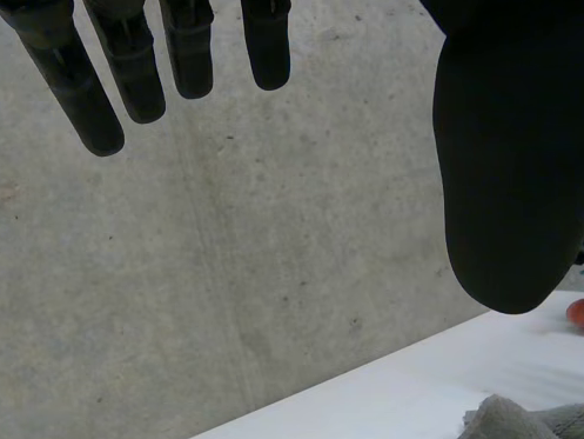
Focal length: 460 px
the surface at 232,117 z-depth:
29.0 inches
the surface at 94,331 camera depth:
24.8 inches
farther of the surface at 467,408 and the surface at 323,244:
the surface at 323,244
the surface at 452,280/the surface at 216,195 closer to camera:
the surface at 216,195
the surface at 568,297 distance from lens:
34.1 inches
